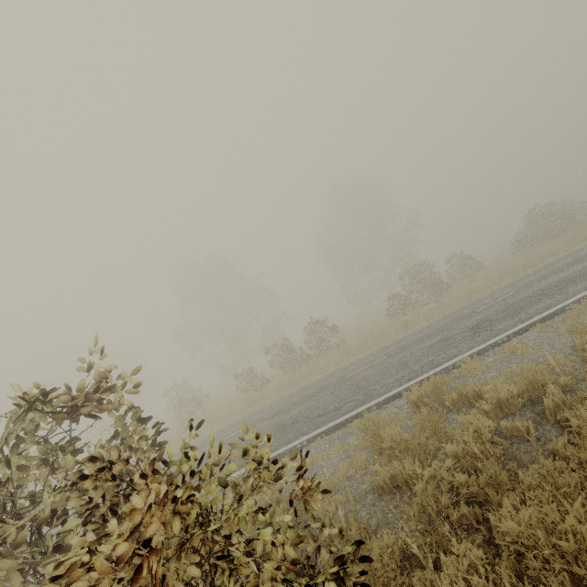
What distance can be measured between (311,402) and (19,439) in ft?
26.0

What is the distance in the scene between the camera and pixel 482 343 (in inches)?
313

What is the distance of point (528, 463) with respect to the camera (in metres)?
3.60

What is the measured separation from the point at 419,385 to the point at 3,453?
25.1ft

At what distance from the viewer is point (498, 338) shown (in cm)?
776

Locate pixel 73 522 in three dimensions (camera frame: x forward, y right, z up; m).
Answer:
(2.60, -1.94, -2.03)

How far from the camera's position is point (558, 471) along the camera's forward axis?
9.47 ft

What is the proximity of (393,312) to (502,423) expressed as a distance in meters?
19.2

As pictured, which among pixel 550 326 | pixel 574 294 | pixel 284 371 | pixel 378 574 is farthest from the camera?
pixel 284 371

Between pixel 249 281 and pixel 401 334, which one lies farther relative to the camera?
pixel 249 281

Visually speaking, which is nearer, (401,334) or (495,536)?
(495,536)

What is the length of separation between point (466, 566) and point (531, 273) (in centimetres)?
1546

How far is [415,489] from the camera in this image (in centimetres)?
327

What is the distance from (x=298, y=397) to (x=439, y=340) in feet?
18.6

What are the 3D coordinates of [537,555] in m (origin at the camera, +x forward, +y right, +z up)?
(2.50, 2.08, -2.23)

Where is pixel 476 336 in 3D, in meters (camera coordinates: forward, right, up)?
(8.68, 5.41, -1.26)

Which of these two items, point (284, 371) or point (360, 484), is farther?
point (284, 371)

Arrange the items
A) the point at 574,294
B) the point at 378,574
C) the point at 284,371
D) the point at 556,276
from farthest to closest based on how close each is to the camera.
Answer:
the point at 284,371 > the point at 556,276 > the point at 574,294 > the point at 378,574

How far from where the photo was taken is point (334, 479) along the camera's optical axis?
5.08 metres
